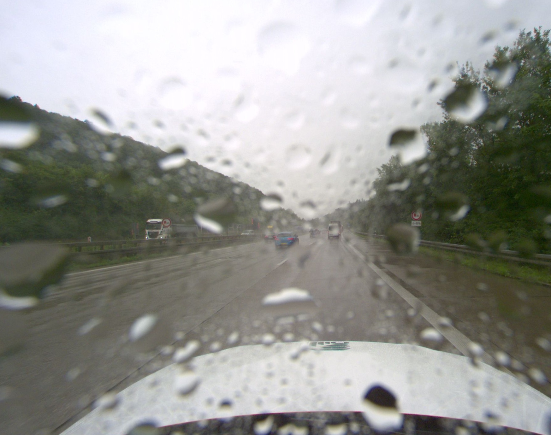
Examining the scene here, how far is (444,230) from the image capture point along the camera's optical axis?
2423 cm

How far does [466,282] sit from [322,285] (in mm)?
3931

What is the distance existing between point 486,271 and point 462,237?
1358 centimetres

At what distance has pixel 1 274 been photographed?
12370 millimetres

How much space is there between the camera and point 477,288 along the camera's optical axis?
270 inches

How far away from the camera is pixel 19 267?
42.1ft

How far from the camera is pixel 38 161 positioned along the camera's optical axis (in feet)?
172

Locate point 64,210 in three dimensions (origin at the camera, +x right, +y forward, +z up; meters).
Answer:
(-29.91, 49.62, 0.89)

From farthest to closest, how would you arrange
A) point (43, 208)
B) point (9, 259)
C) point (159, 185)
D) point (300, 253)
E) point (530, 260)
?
point (43, 208) → point (159, 185) → point (300, 253) → point (9, 259) → point (530, 260)

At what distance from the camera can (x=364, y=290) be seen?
7.32 m

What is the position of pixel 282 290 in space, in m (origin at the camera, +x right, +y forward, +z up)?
(0.24, 7.70, -1.82)

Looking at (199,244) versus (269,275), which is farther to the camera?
(199,244)

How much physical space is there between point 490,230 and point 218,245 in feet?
76.9

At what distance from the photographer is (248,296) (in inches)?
283

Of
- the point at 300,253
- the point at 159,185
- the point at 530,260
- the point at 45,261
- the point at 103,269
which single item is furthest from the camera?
the point at 159,185

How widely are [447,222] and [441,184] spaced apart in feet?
11.8

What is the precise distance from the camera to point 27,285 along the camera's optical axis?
1057 cm

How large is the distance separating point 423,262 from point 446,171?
7.07m

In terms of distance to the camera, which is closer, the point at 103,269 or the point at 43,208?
the point at 103,269

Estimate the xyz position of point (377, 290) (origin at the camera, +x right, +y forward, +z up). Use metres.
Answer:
(2.60, 7.33, -1.80)

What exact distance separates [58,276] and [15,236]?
32749mm

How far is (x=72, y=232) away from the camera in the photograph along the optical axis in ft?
154
